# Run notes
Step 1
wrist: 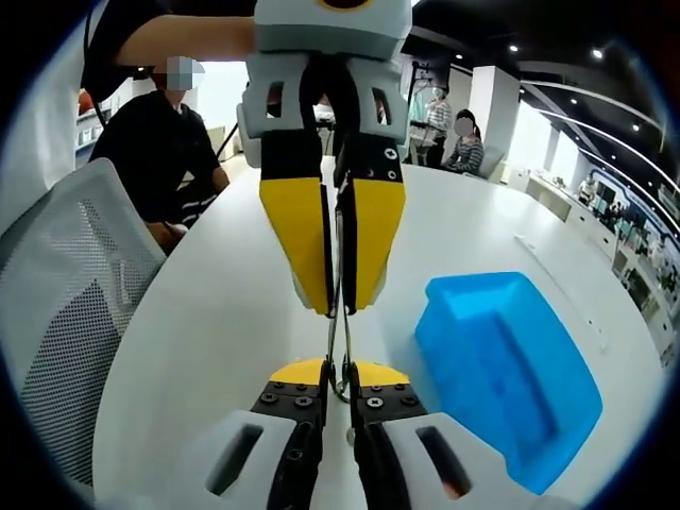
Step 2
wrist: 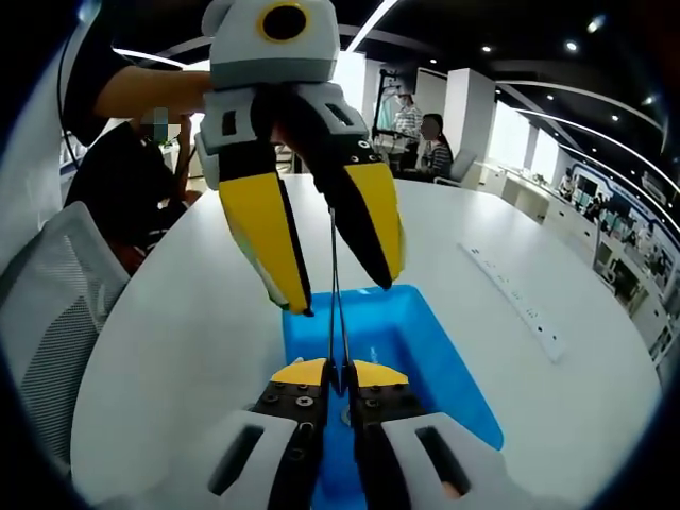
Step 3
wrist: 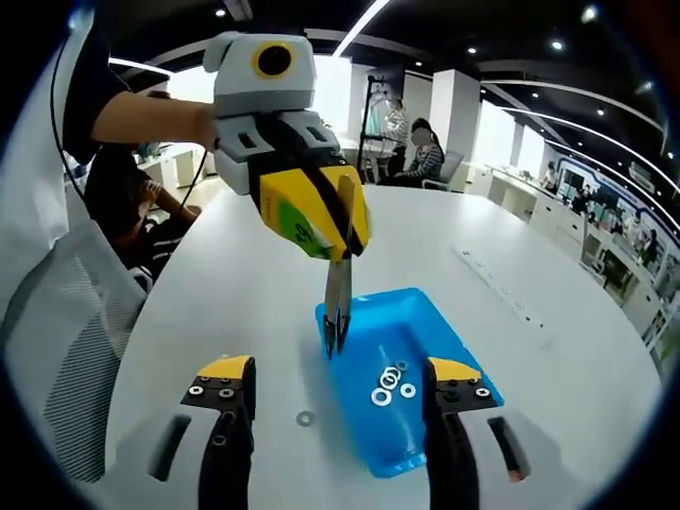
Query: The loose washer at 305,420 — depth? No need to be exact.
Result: ~159 millimetres
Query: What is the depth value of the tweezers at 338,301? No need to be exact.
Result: ~111 millimetres
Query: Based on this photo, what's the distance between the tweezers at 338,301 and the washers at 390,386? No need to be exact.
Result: ~136 millimetres
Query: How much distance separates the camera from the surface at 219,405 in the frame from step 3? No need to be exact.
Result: ~83 millimetres
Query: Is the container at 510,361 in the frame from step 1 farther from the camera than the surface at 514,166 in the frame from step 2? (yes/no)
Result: no
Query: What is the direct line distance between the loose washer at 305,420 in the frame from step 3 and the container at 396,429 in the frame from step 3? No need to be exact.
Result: ~80 millimetres
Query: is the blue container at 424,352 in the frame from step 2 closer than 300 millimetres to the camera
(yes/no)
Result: yes
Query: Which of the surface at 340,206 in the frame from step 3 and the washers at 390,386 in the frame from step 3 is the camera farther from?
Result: the washers at 390,386 in the frame from step 3
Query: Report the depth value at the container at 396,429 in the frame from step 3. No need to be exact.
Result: ~152 millimetres
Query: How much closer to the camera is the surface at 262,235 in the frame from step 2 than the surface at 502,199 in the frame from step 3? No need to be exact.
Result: 2413 millimetres
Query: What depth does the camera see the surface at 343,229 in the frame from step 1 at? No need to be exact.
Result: ~78 millimetres
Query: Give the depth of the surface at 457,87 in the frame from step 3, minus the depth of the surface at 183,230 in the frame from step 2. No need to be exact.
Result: 2393 millimetres
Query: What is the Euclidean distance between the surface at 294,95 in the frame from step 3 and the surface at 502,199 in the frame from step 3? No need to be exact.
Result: ~3374 millimetres
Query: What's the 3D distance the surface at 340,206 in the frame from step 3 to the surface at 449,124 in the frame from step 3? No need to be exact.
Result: ~4362 millimetres
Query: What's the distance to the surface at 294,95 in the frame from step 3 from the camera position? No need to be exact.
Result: ~129 millimetres
